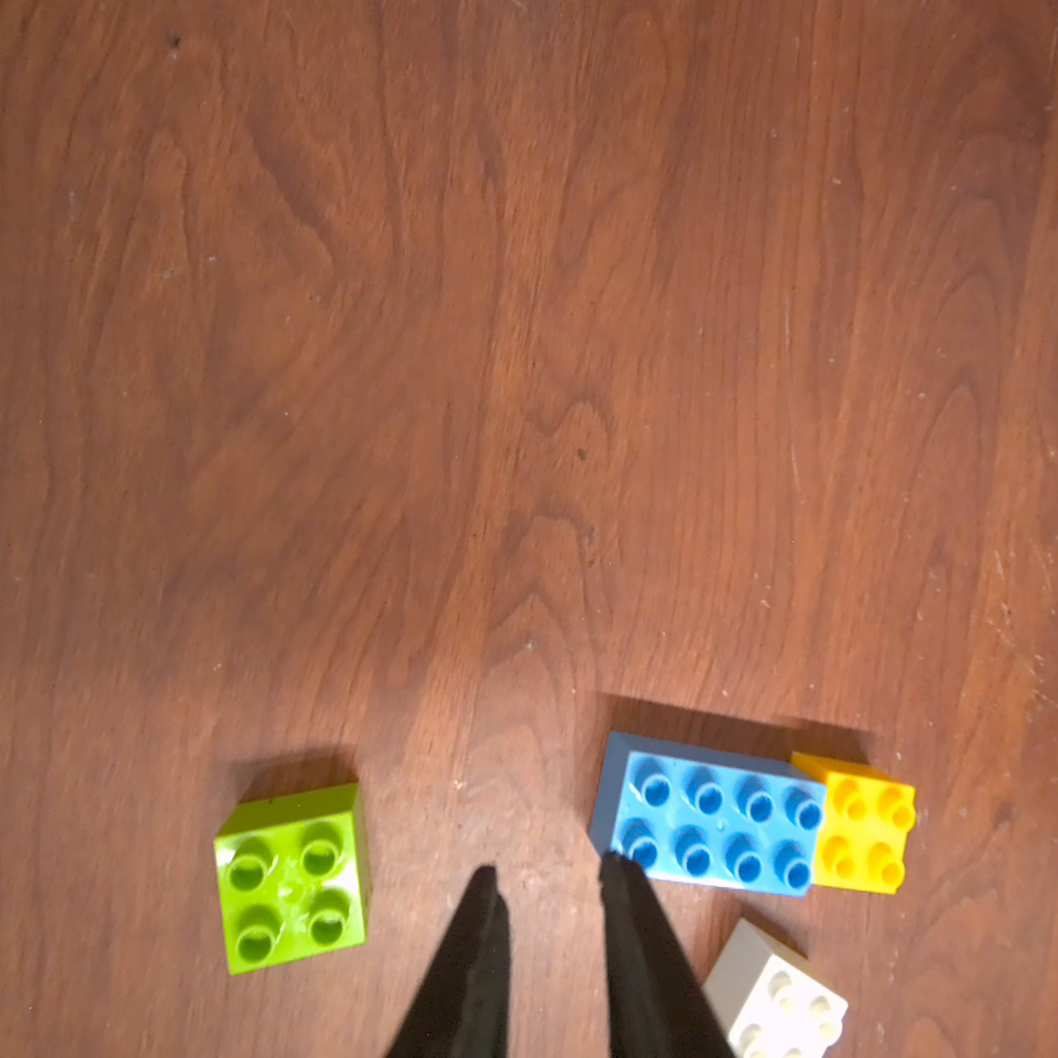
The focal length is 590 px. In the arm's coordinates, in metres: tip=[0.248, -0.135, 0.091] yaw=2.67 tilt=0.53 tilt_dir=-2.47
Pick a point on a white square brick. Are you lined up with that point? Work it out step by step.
White square brick: pixel (774, 999)
Spot straight below the gripper: (503, 724)
Error right in the image ~ 0.075 m
Error up in the image ~ -0.074 m
Image right, in the arm's axes = (cos(yaw), sin(yaw)) = (cos(2.67), sin(2.67)) = (-0.891, 0.454)
Image up, in the arm's axes = (-sin(yaw), cos(yaw)) = (-0.454, -0.891)
Move = error right * image right + error up * image up = 0.075 * (-0.891, 0.454) + (-0.074) * (-0.454, -0.891) = (-0.033, 0.100) m
New position = tip + move = (0.248, -0.135) + (-0.033, 0.100) = (0.215, -0.035) m
Length of the move = sqrt((-0.033)**2 + 0.100**2) = 0.105 m
Lined up (within 0.02 m)? 0.105 >= 0.02, so no
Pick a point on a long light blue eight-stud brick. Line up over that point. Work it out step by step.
Long light blue eight-stud brick: pixel (714, 823)
Spot straight below the gripper: (503, 724)
Error right in the image ~ 0.057 m
Error up in the image ~ -0.025 m
Image right, in the arm's axes = (cos(yaw), sin(yaw)) = (cos(2.67), sin(2.67)) = (-0.891, 0.454)
Image up, in the arm's axes = (-sin(yaw), cos(yaw)) = (-0.454, -0.891)
Move = error right * image right + error up * image up = 0.057 * (-0.891, 0.454) + (-0.025) * (-0.454, -0.891) = (-0.039, 0.048) m
New position = tip + move = (0.248, -0.135) + (-0.039, 0.048) = (0.209, -0.087) m
Length of the move = sqrt((-0.039)**2 + 0.048**2) = 0.062 m
Already lined up (within 0.02 m)? 0.062 >= 0.02, so no
